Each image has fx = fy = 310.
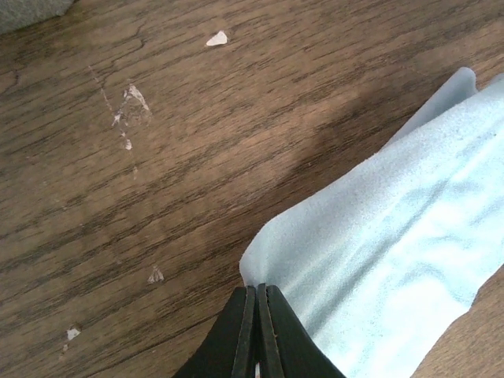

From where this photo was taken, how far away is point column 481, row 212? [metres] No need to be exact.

0.12 m

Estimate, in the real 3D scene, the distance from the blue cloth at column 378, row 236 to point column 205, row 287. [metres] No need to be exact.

0.07 m

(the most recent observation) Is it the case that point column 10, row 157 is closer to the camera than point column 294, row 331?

nope

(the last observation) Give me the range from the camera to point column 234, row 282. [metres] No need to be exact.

0.11 m

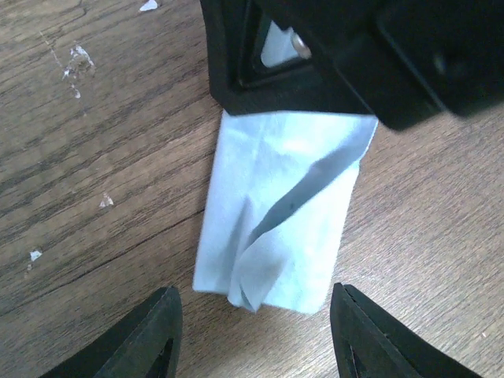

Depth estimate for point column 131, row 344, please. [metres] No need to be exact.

0.06 m

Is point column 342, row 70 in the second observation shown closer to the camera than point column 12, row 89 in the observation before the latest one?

yep

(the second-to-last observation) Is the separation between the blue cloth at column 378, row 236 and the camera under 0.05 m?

nope

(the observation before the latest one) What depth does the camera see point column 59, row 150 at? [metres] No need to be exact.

0.11 m

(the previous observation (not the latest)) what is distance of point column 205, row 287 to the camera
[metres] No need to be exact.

0.11 m

